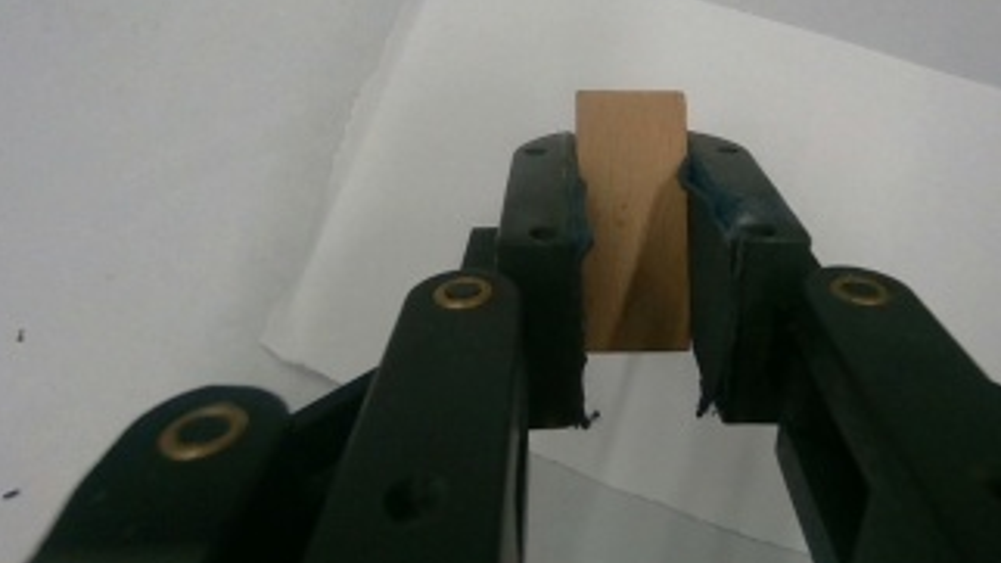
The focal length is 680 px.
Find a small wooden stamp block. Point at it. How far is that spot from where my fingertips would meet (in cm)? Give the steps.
Where the fingertips would meet: pixel (620, 207), depth: about 10.8 cm
Small wooden stamp block: pixel (632, 219), depth: about 9.8 cm
Forward = object depth - fingertip depth = 9.8 - 10.8 = -1.0 cm
Right of the fingertips: about 0.1 cm
Down from the fingertips: about 0.2 cm
Distance = sqrt(forward^2 + right^2 + down^2) = sqrt((-1.0)^2 + 0.1^2 + 0.2^2) = 1.0 cm
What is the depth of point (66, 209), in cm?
14.5
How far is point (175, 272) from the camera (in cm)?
14.2
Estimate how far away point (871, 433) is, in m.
0.06
